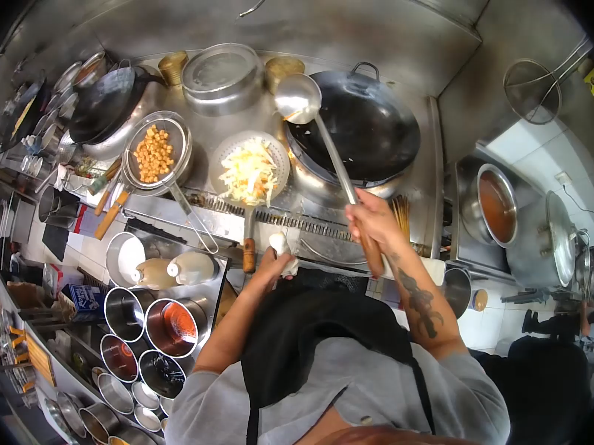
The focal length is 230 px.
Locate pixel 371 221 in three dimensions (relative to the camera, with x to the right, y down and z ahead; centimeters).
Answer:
(12.3, -0.1, 36.4)

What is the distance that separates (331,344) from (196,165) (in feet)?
2.732

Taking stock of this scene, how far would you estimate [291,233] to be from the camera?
691 millimetres

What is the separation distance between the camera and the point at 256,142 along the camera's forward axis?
72.8 centimetres

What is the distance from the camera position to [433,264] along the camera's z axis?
0.713 m

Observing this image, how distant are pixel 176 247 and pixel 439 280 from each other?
950 millimetres

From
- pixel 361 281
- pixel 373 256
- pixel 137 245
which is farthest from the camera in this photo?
pixel 361 281

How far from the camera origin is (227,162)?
726 mm

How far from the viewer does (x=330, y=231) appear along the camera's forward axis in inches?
31.32

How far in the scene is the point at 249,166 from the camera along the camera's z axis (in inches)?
27.77

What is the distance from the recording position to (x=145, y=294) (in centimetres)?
61.3

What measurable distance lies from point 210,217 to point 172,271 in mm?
298

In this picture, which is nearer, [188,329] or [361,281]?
[188,329]

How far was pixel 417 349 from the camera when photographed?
0.833 ft

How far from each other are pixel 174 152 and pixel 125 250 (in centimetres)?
36.2

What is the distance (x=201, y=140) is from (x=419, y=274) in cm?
92.0

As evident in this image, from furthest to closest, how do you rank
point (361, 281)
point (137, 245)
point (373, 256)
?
point (361, 281) > point (137, 245) > point (373, 256)

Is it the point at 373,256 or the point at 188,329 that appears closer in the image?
the point at 373,256

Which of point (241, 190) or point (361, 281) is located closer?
point (241, 190)

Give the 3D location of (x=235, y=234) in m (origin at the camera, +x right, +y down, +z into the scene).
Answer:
(-0.196, 0.038, 0.713)

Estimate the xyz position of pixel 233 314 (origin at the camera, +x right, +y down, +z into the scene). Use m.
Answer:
(-0.138, 0.200, 0.457)

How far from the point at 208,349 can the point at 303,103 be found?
66.0 centimetres

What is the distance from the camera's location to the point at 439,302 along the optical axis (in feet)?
1.067
